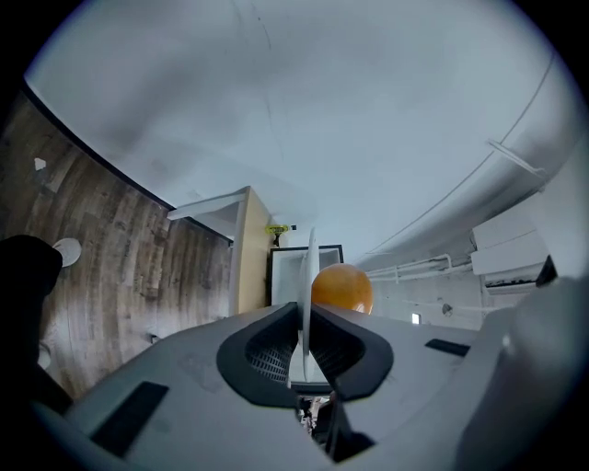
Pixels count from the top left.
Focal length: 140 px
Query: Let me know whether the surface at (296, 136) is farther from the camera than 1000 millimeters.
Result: nope
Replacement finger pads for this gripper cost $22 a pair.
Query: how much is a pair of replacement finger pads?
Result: $22
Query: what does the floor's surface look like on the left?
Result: It has a brownish-grey wood-grain plank pattern.
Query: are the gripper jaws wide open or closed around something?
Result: They're closed around a thin, pale, flat object.
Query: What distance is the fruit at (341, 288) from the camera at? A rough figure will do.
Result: 112 millimeters
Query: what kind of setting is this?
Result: Indoors, a room with pale walls
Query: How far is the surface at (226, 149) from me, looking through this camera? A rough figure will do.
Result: 472 millimeters
